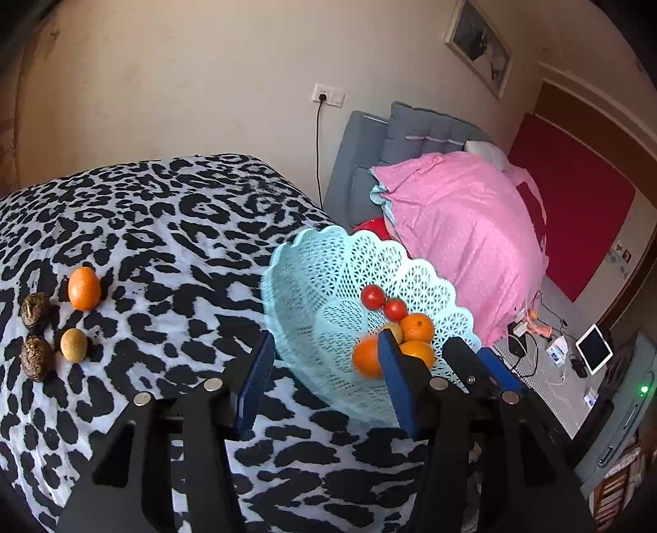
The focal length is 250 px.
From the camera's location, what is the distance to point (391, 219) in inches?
45.70

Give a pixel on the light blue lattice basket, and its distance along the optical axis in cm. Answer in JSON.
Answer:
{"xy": [312, 267], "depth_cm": 26.2}

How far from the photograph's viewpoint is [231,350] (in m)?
0.190

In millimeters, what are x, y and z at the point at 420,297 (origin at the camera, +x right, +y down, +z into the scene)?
(113, 32, 286)

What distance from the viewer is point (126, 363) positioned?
0.143m

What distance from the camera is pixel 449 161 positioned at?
117.1cm

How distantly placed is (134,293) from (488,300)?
0.982 meters

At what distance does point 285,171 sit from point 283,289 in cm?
113.3

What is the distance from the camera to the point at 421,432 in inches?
2.42

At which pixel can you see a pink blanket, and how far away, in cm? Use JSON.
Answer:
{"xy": [460, 230], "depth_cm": 87.2}

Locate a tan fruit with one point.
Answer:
[74,345]

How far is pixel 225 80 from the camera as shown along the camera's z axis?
29.98 inches

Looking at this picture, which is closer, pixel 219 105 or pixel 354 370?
pixel 354 370

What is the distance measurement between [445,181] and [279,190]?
0.989 metres

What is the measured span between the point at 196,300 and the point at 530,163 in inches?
139.78

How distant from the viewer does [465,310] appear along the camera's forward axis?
24.6 centimetres

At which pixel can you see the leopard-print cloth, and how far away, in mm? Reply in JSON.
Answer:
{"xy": [164, 246], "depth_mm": 242}

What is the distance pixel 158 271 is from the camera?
0.216 m

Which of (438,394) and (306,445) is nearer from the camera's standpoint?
(438,394)

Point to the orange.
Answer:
(366,357)

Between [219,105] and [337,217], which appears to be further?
[337,217]

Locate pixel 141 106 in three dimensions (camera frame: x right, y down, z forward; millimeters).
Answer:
(-726, -650, 634)
